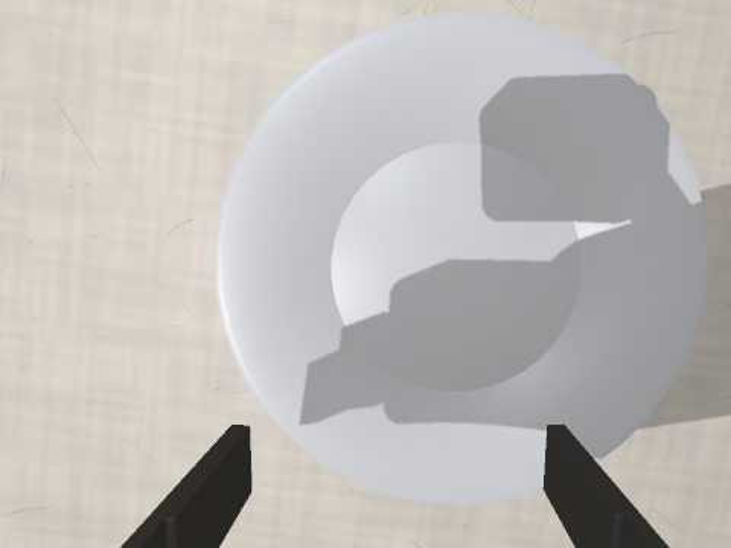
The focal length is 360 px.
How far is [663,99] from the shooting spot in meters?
0.122

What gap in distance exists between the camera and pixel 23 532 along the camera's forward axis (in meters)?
0.178

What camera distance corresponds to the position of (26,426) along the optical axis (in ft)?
0.568

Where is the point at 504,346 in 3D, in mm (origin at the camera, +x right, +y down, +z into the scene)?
(58, 29, 136)

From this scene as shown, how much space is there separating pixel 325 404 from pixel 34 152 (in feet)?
0.495

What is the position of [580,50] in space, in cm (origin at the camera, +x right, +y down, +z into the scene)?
(7.3, -7.4, 10.9)

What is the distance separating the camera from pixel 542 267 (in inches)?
5.15

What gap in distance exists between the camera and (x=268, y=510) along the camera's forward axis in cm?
16.2

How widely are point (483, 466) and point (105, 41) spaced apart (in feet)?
0.713

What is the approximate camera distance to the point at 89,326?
0.165m

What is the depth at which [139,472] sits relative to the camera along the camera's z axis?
0.168 m

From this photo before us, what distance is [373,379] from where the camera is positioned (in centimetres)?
14.3

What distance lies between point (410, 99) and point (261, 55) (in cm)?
6.2

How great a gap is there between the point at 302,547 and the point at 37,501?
0.116 meters

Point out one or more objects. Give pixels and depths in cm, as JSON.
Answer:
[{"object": "plate", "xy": [460, 256], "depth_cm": 13.5}]
